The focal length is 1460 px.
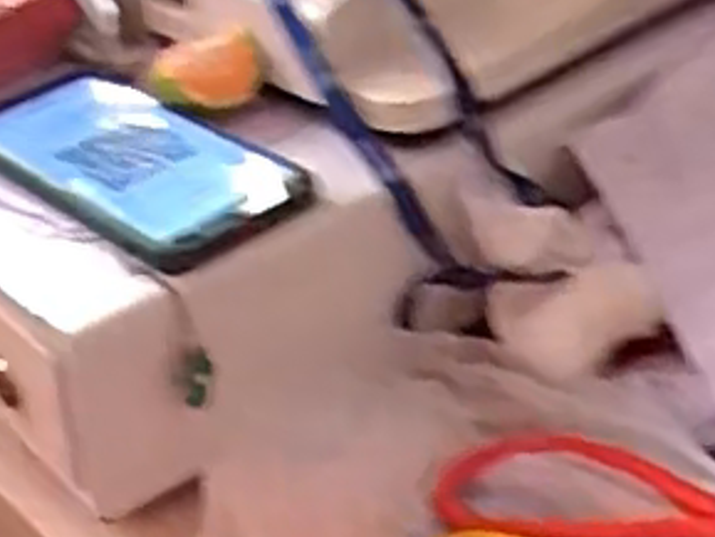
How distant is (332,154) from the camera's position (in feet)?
1.84

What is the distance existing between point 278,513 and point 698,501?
0.463 feet

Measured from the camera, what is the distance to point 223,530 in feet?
1.69

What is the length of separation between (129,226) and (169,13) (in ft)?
0.54

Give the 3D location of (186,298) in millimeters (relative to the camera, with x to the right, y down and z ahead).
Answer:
(-61, 11, 519)

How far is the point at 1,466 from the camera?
0.55m

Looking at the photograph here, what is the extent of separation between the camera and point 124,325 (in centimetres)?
48.5

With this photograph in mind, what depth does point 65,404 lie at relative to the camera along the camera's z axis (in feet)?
1.65

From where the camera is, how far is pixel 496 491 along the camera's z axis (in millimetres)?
529

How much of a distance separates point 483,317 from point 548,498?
0.07 metres

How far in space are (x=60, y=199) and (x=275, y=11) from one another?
0.401 ft

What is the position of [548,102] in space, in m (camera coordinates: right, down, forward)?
(0.076, -0.067, 0.602)

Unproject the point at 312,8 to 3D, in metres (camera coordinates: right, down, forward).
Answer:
(-0.018, -0.104, 0.585)

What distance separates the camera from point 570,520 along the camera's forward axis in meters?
0.52

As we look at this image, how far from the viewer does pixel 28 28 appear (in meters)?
0.62

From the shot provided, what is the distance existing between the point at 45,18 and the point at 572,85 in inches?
8.95

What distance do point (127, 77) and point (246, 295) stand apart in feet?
0.47

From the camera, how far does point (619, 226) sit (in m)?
0.57
